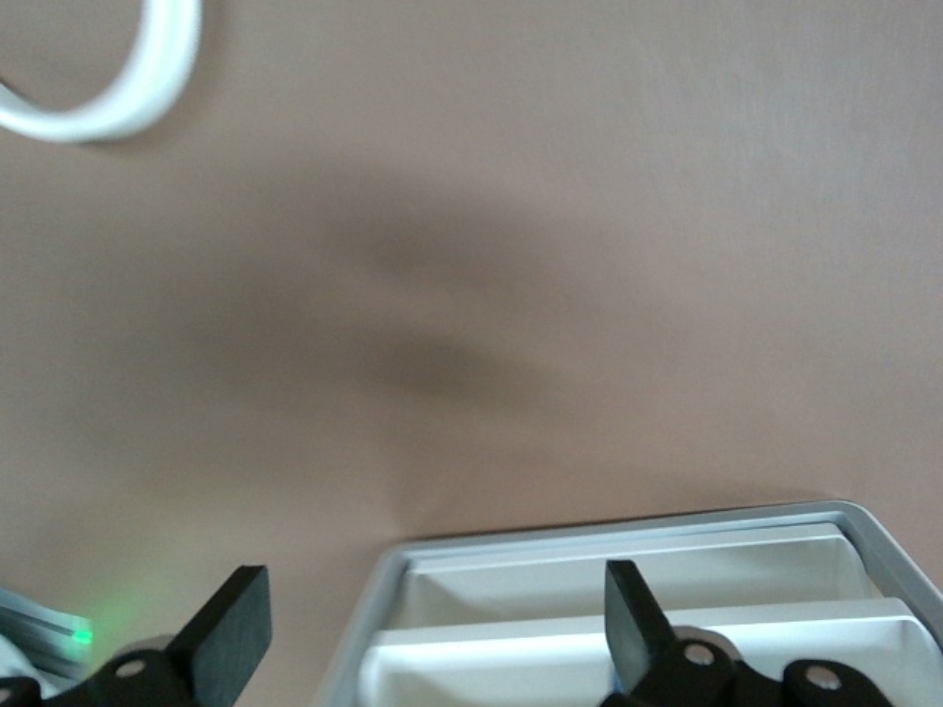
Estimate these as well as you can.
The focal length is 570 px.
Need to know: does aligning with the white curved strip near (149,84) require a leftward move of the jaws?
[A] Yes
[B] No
[A] Yes
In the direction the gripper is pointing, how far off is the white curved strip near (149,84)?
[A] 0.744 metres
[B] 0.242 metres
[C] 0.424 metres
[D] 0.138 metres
[D] 0.138 metres
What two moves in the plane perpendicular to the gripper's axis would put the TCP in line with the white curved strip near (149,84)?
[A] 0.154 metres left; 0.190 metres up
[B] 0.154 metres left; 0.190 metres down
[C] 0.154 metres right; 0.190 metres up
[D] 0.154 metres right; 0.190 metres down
[A] 0.154 metres left; 0.190 metres up
